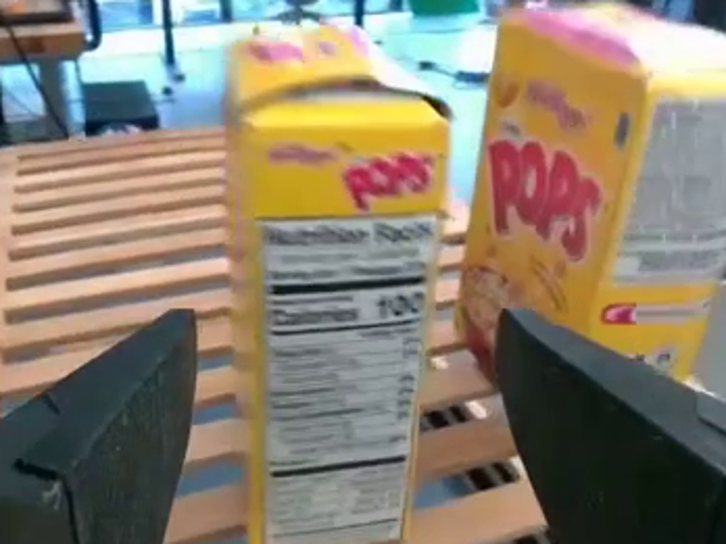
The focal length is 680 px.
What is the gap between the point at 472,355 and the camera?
25.2 centimetres

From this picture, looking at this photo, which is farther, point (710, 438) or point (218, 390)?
point (218, 390)

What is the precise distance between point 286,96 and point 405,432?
86 millimetres

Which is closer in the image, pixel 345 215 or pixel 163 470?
pixel 163 470

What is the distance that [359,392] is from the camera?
0.157 m

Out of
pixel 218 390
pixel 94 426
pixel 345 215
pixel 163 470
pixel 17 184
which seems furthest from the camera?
pixel 17 184

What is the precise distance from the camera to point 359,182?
0.131 m

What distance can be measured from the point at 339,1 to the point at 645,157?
157.44 inches

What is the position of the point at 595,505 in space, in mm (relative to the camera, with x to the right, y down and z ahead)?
(26, 27, 82)

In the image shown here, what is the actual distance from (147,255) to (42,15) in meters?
1.581

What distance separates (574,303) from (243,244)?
100 mm

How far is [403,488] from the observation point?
7.08 inches

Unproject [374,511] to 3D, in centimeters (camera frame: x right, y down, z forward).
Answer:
(0.2, 6.2, 18.1)

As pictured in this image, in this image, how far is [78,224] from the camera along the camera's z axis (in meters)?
0.372

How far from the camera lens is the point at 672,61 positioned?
0.166 m

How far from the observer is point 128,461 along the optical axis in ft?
0.241

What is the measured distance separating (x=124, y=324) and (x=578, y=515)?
0.781 feet

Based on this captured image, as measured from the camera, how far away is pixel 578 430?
85mm

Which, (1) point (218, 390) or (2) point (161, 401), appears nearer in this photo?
(2) point (161, 401)

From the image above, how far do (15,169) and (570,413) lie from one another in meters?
0.436

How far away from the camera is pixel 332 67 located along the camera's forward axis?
0.462 ft

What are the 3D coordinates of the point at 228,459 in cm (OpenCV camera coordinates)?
(-4.5, 6.2, 22.4)

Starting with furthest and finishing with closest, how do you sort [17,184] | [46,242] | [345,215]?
[17,184] > [46,242] > [345,215]
